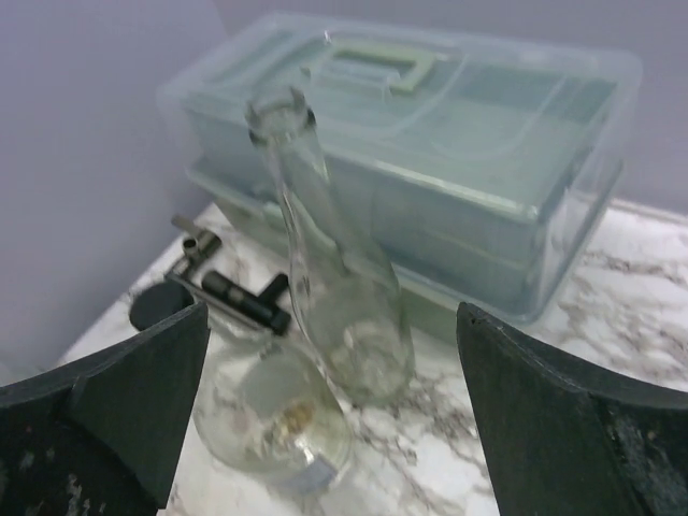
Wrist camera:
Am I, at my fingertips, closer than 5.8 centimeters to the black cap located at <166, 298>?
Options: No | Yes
No

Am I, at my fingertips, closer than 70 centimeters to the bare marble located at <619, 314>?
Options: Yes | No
Yes

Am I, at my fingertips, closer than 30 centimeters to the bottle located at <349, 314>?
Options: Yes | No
Yes

